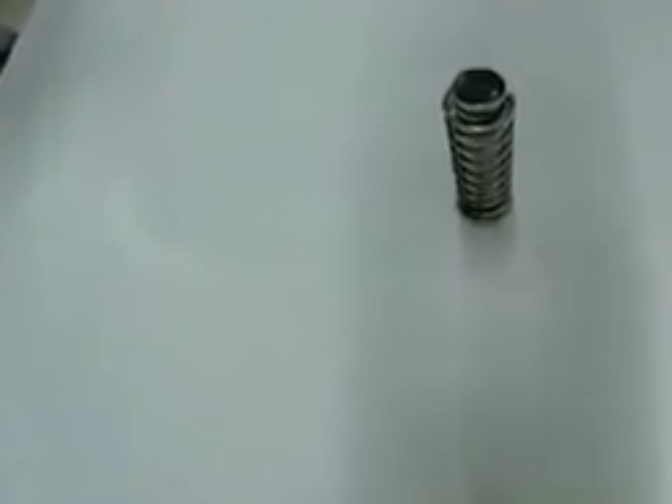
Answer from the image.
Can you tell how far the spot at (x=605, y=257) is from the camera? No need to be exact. I'd estimate 15 cm.
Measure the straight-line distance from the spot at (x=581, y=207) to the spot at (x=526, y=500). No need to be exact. About 9 cm apart.
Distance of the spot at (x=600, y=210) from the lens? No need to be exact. Maybe 16 cm.
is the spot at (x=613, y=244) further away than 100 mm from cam yes
